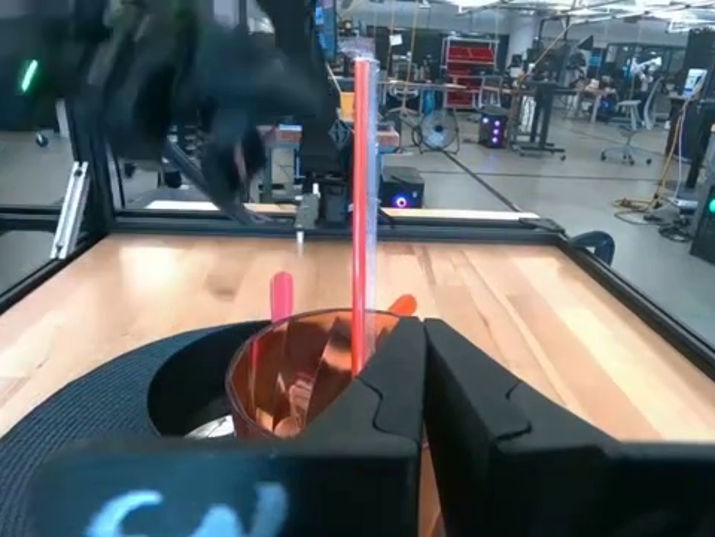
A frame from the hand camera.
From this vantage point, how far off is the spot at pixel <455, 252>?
Maybe 0.73 m.
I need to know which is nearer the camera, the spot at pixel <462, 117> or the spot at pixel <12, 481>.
The spot at pixel <12, 481> is closest.
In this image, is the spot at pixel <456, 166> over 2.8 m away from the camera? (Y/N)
Y.
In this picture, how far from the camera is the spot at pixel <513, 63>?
It's roughly 4.30 m from the lens.
